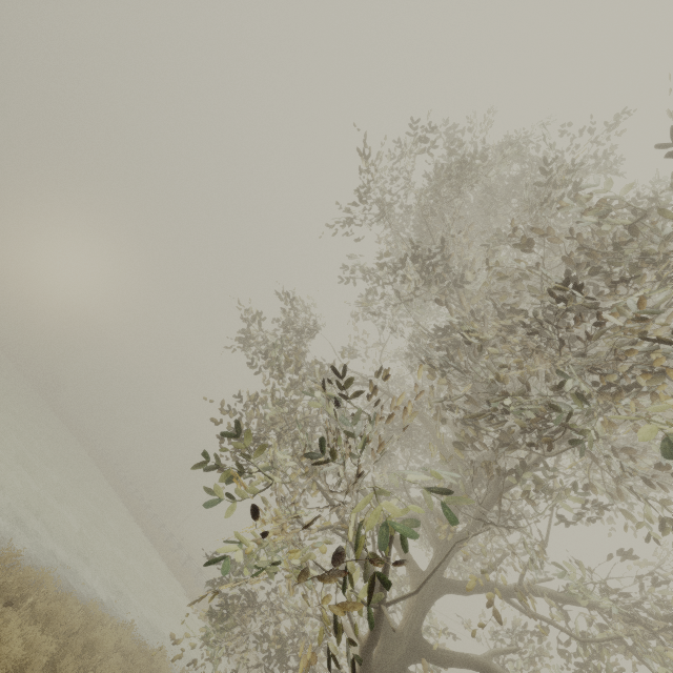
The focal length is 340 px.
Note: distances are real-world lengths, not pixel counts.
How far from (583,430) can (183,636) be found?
846 inches

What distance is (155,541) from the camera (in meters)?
28.2

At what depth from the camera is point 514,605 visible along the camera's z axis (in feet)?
19.9

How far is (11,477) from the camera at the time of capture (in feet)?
47.4

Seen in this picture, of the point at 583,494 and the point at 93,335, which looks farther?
the point at 93,335

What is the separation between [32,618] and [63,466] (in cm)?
2414

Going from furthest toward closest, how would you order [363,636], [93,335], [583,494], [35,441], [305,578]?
[93,335] → [35,441] → [363,636] → [583,494] → [305,578]

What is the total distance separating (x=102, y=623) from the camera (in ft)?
30.0

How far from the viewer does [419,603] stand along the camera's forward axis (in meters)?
5.95

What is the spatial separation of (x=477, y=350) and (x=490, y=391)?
1115 millimetres

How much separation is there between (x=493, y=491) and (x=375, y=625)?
9.87ft

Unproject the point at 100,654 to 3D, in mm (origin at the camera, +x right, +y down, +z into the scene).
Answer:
(-5196, 7001, 7406)

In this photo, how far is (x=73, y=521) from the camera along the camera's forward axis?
16781mm

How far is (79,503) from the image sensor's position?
2100cm

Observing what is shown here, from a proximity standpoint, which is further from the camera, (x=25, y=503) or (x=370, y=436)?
(x=25, y=503)

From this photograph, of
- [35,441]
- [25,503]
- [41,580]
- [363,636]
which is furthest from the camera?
[35,441]

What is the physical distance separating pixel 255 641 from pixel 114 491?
3450cm

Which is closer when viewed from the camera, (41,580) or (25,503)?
(41,580)

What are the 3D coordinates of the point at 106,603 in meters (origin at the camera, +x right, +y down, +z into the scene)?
(-7.95, 9.23, 11.65)

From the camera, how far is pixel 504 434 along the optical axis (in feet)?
15.8
